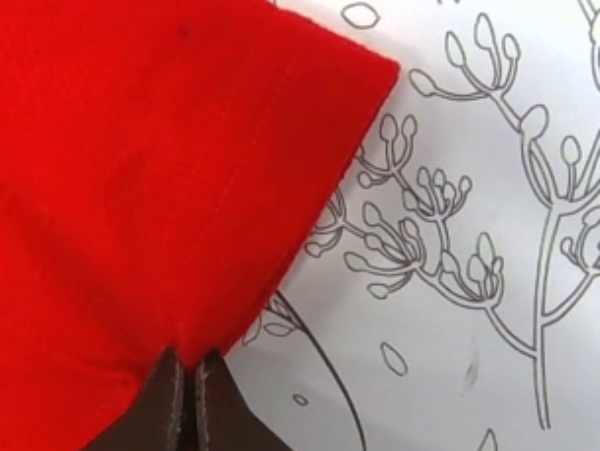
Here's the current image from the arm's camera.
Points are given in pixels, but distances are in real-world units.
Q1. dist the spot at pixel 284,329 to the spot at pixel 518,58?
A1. Best guess: 6.3 centimeters.

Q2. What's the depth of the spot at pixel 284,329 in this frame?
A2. Somewhere near 14.8 centimeters.

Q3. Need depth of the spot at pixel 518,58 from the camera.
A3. Approximately 13.6 centimeters.

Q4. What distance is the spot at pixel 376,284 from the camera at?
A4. 14.5 centimeters or so.

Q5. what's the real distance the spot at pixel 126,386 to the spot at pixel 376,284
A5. Best guess: 5.3 centimeters.

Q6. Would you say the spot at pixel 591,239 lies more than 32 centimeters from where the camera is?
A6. No

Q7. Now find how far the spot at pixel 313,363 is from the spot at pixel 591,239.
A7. It comes to 5.3 centimeters.

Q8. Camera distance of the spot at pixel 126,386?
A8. 15.0 centimeters or so.

